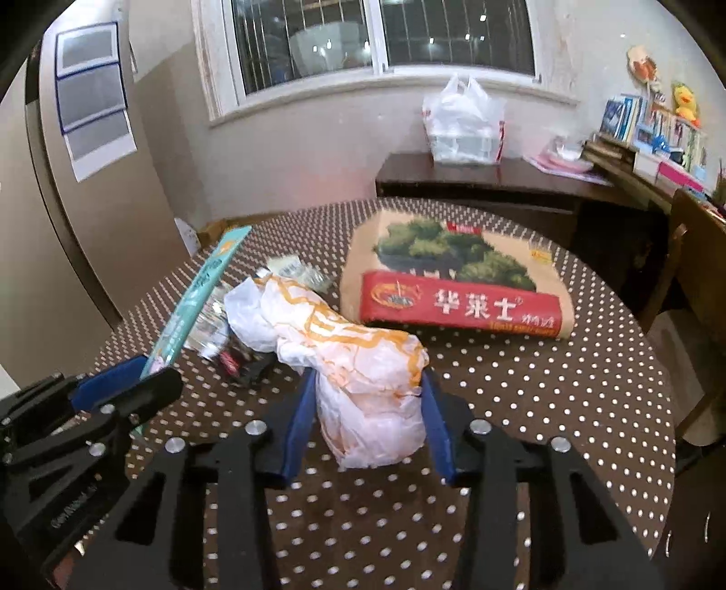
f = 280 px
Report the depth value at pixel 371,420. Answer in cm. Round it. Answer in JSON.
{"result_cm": 11}

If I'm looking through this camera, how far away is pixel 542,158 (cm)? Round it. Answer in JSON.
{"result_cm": 80}

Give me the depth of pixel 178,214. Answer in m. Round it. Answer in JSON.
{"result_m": 1.31}

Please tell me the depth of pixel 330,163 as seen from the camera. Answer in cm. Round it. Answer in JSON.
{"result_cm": 104}

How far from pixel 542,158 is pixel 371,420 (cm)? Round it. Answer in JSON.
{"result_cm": 114}

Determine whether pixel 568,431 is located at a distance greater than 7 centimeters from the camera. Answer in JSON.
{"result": true}

